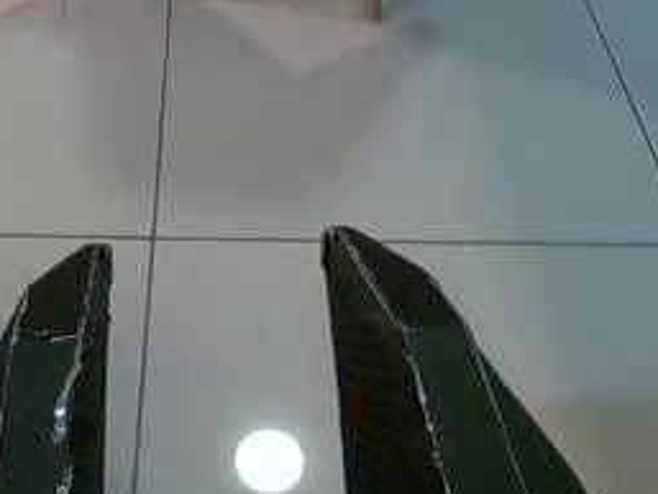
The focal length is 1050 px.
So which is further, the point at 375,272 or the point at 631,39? The point at 631,39
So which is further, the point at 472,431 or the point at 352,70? The point at 352,70
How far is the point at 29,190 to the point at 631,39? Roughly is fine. 71 cm
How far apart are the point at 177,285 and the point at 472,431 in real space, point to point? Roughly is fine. 93 cm
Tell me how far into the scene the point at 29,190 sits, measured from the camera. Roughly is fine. 106 cm
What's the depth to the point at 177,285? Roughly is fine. 100 cm
